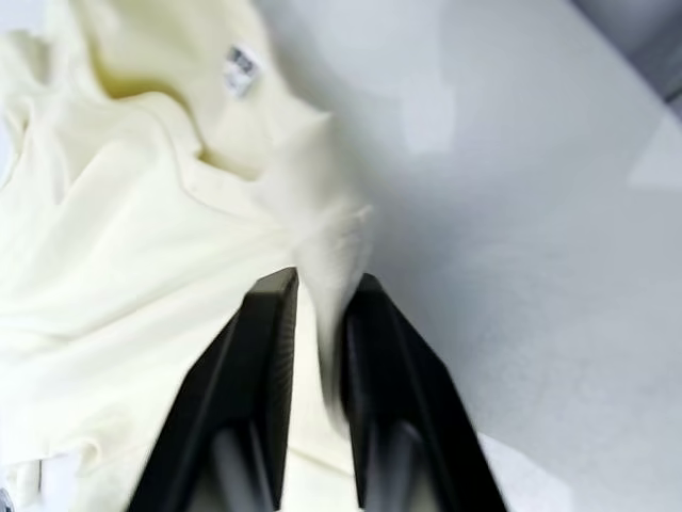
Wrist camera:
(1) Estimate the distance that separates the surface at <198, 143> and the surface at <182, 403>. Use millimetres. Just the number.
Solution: 117
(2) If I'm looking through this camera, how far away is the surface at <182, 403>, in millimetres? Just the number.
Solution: 61
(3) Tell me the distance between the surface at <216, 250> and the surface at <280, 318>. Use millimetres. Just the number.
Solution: 85
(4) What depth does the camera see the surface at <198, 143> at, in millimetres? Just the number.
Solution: 140
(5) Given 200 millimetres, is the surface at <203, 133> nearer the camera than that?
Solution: yes
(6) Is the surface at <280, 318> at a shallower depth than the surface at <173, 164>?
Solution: yes
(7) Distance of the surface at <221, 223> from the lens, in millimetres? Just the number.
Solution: 135
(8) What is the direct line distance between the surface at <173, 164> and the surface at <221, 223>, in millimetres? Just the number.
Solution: 44
